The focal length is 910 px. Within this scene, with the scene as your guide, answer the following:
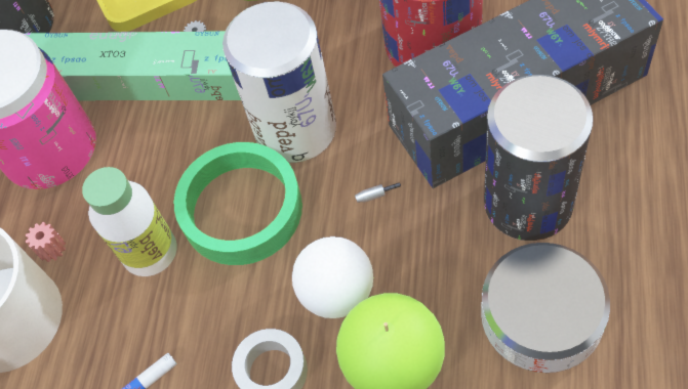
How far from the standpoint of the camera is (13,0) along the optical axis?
2.483 ft

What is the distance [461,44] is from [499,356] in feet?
0.750

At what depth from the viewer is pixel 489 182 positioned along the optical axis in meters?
0.631

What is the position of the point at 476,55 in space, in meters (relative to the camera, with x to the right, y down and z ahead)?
(0.097, -0.102, 0.666)

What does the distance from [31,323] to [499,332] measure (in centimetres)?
32.3

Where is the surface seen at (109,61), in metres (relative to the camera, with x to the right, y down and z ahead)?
(-0.191, -0.108, 0.747)

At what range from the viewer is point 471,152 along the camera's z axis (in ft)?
2.229

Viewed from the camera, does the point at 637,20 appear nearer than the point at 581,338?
No

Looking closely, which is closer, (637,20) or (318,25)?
(637,20)

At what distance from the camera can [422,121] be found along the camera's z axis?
0.644 m

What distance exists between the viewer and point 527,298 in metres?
0.609

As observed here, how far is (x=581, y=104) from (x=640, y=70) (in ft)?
0.537

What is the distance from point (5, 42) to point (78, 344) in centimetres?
22.6

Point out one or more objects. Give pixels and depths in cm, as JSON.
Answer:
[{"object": "box", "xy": [530, 38], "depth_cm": 66.8}, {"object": "gear", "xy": [45, 242], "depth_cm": 68.6}, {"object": "bottle", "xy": [129, 222], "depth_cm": 62.6}]

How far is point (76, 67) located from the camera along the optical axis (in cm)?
74.8

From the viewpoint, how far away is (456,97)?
2.134 ft

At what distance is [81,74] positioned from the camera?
744mm
